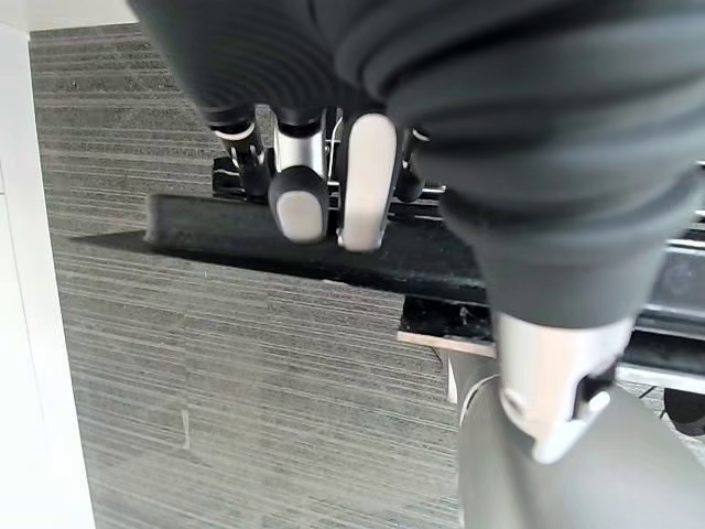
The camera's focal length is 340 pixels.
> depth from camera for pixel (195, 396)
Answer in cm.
87.3 centimeters
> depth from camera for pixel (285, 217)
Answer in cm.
11.0 centimeters
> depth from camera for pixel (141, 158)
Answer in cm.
75.3 centimeters
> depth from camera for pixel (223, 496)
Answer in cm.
93.2 centimeters
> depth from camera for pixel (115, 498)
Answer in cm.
103.5 centimeters
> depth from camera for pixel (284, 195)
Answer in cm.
10.4 centimeters
